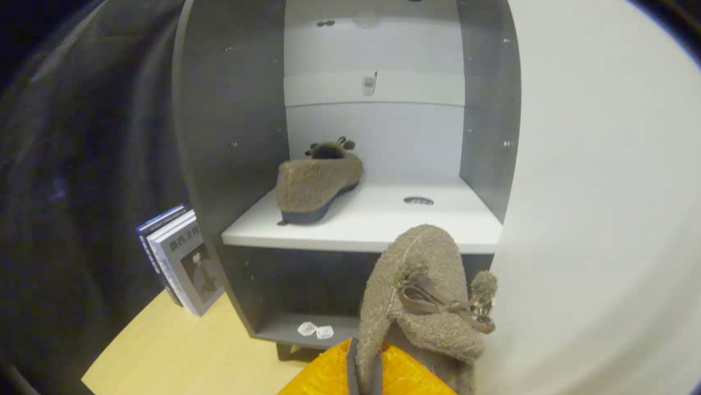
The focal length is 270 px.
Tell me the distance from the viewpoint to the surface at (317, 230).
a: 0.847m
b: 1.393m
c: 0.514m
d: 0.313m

d

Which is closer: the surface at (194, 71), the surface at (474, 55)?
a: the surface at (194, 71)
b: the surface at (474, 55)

a

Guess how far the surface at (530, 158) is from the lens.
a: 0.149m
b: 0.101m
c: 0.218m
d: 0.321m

c

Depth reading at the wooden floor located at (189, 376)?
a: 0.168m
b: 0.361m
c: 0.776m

b

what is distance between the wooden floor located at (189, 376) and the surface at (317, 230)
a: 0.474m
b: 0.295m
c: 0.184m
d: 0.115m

a

